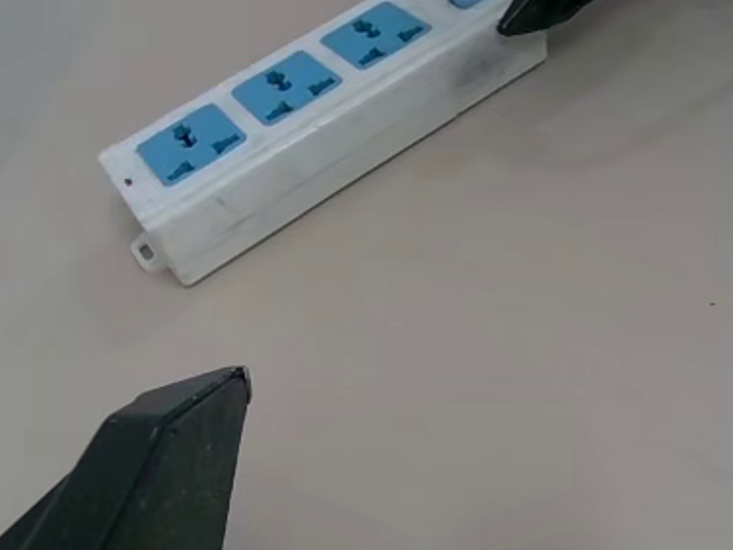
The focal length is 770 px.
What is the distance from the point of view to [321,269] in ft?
0.875

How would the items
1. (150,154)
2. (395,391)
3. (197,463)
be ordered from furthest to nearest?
(150,154) > (395,391) > (197,463)

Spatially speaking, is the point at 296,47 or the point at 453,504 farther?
the point at 296,47

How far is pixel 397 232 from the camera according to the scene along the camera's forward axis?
269 mm

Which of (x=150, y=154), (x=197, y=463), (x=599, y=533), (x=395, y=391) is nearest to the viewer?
(x=197, y=463)

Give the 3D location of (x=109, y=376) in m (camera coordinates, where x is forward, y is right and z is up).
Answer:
(0.259, -0.085, -0.034)

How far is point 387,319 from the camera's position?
24.4 cm

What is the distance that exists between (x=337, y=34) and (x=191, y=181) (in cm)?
8.5

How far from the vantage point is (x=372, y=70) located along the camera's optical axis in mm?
282

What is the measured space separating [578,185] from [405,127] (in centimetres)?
6.9

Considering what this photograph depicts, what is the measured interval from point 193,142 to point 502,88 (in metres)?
0.121

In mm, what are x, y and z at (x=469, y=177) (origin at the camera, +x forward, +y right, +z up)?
(279, 37, 35)

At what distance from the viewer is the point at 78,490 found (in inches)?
2.70

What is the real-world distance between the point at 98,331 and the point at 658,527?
19.7 centimetres

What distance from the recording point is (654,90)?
28.4 cm

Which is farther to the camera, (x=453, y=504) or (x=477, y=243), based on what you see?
(x=477, y=243)

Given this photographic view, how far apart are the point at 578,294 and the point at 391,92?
4.04 inches

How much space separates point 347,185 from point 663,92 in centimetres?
12.3

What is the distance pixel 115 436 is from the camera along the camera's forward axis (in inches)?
3.00

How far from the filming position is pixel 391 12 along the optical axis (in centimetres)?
30.3

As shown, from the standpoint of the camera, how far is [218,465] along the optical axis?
93mm

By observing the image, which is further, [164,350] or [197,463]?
[164,350]

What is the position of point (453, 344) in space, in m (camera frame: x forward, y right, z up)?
(0.230, 0.027, -0.021)
